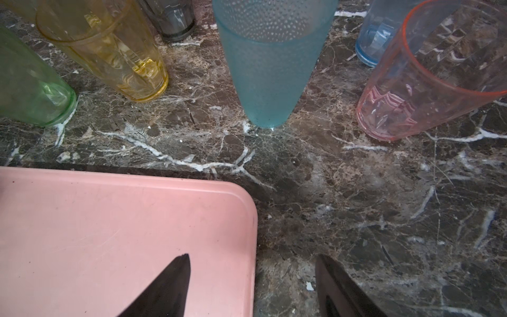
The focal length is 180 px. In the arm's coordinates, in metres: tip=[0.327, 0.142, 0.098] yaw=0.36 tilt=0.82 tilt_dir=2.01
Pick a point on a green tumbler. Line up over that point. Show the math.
Green tumbler: at (41, 86)
Going straight down, the gripper lands at: (256, 251)
Offset right in the image ≈ -0.236 m
Offset up in the image ≈ 0.162 m
Image right, in the arm's axes = (cos(yaw), sin(yaw)) = (cos(0.36), sin(0.36)) = (0.936, 0.352)
Image up, in the arm's axes = (-sin(yaw), cos(yaw)) = (-0.352, 0.936)
Move = offset right · image right + offset up · image up = -0.236 · (0.936, 0.352) + 0.162 · (-0.352, 0.936) = (-0.278, 0.069) m
Goal = tip + move = (0.327, 0.142) + (-0.278, 0.069) = (0.049, 0.211) m
Length of the move = √((-0.278)² + 0.069²) = 0.286 m
Lined up before moving (within 0.02 m)? 0.286 ≥ 0.02, so no
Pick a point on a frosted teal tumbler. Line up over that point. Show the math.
Frosted teal tumbler: at (273, 33)
Going straight down, the gripper lands at: (256, 251)
Offset right in the image ≈ 0.017 m
Offset up in the image ≈ 0.116 m
Image right, in the arm's axes = (cos(yaw), sin(yaw)) = (cos(0.36), sin(0.36)) = (0.936, 0.352)
Image up, in the arm's axes = (-sin(yaw), cos(yaw)) = (-0.352, 0.936)
Move = offset right · image right + offset up · image up = 0.017 · (0.936, 0.352) + 0.116 · (-0.352, 0.936) = (-0.025, 0.115) m
Goal = tip + move = (0.327, 0.142) + (-0.025, 0.115) = (0.302, 0.257) m
Length of the move = √((-0.025)² + 0.115²) = 0.118 m
Lined up before moving (within 0.02 m)? 0.118 ≥ 0.02, so no
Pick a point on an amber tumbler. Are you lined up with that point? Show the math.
Amber tumbler: at (99, 31)
Going straight down, the gripper lands at: (256, 251)
Offset right in the image ≈ -0.121 m
Offset up in the image ≈ 0.161 m
Image right, in the arm's axes = (cos(yaw), sin(yaw)) = (cos(0.36), sin(0.36)) = (0.936, 0.352)
Image up, in the arm's axes = (-sin(yaw), cos(yaw)) = (-0.352, 0.936)
Move = offset right · image right + offset up · image up = -0.121 · (0.936, 0.352) + 0.161 · (-0.352, 0.936) = (-0.170, 0.108) m
Goal = tip + move = (0.327, 0.142) + (-0.170, 0.108) = (0.157, 0.250) m
Length of the move = √((-0.170)² + 0.108²) = 0.201 m
Lined up (within 0.02 m)? 0.201 ≥ 0.02, so no
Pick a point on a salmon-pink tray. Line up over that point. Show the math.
Salmon-pink tray: at (94, 231)
Going straight down, the gripper lands at: (256, 251)
Offset right in the image ≈ -0.172 m
Offset up in the image ≈ 0.018 m
Image right, in the arm's axes = (cos(yaw), sin(yaw)) = (cos(0.36), sin(0.36)) = (0.936, 0.352)
Image up, in the arm's axes = (-sin(yaw), cos(yaw)) = (-0.352, 0.936)
Move = offset right · image right + offset up · image up = -0.172 · (0.936, 0.352) + 0.018 · (-0.352, 0.936) = (-0.167, -0.044) m
Goal = tip + move = (0.327, 0.142) + (-0.167, -0.044) = (0.160, 0.098) m
Length of the move = √((-0.167)² + (-0.044)²) = 0.173 m
Lined up before moving (within 0.02 m)? 0.173 ≥ 0.02, so no
